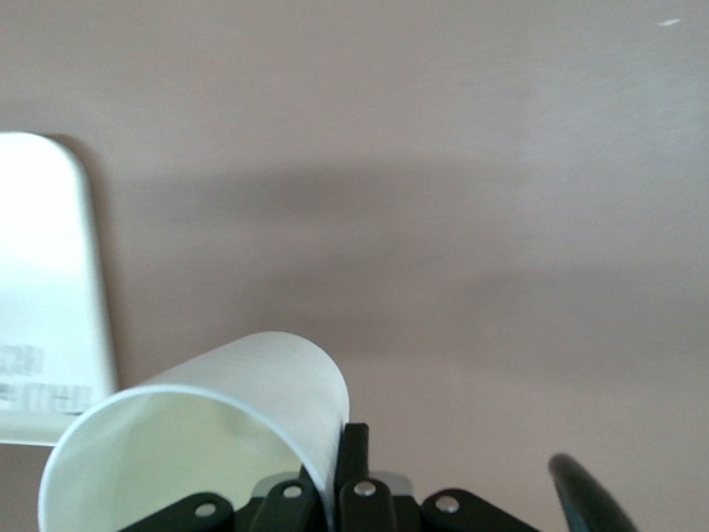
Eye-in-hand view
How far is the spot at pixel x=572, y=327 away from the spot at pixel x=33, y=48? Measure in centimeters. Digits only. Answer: 37.9
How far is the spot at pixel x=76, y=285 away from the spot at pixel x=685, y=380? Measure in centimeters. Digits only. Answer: 39.8
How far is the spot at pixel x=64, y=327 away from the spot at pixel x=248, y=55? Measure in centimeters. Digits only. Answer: 22.8
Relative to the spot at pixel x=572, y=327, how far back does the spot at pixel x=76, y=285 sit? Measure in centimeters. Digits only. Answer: 5.4
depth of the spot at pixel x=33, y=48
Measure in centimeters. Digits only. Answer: 32.0
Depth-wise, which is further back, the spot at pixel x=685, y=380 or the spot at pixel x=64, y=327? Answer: spot at pixel x=64, y=327
